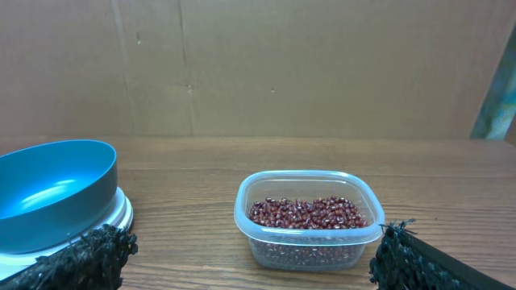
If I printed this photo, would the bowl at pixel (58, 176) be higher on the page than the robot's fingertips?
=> Yes.
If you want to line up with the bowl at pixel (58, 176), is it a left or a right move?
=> Left, that's it.
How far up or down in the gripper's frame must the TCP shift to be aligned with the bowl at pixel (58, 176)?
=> You'd move 5.0 inches down.
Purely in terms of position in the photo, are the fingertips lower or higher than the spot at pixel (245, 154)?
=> The fingertips are lower in the photo.
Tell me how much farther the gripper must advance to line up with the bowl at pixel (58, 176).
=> 9.6 inches along the approach axis.
